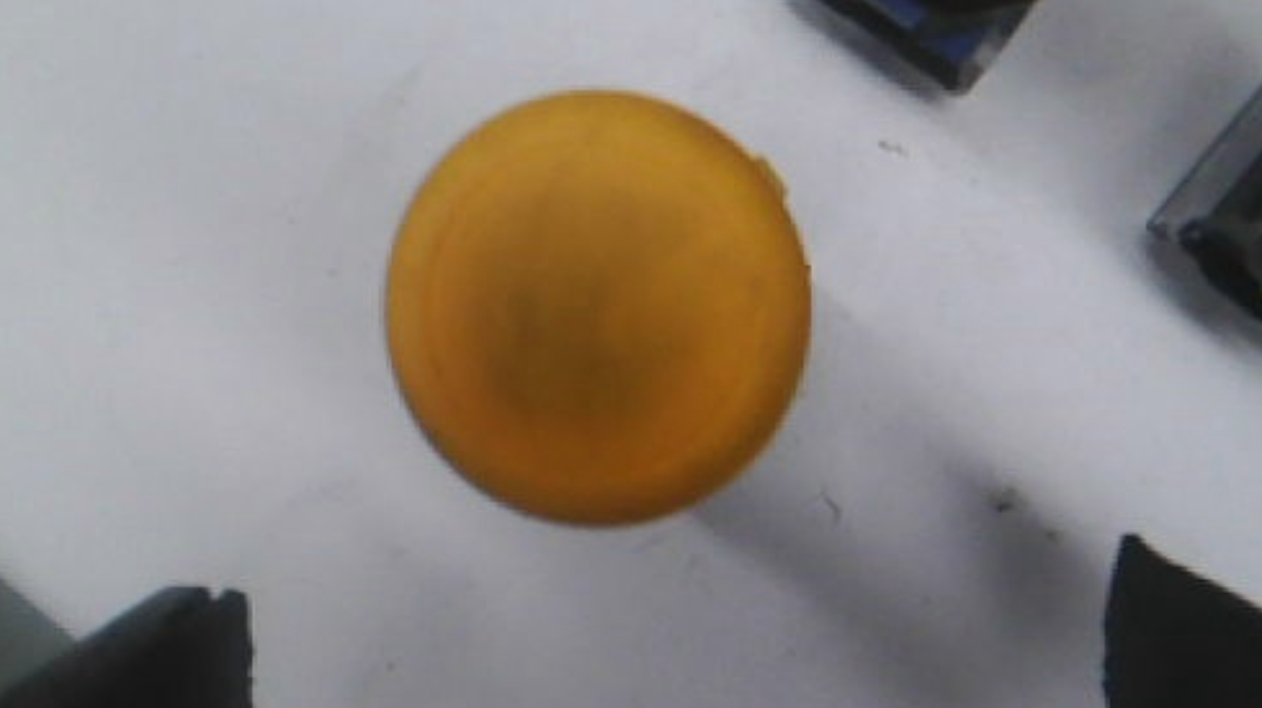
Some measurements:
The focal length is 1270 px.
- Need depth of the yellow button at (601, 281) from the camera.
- ~11.1 cm.
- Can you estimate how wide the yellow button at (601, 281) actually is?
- ~3.8 cm.
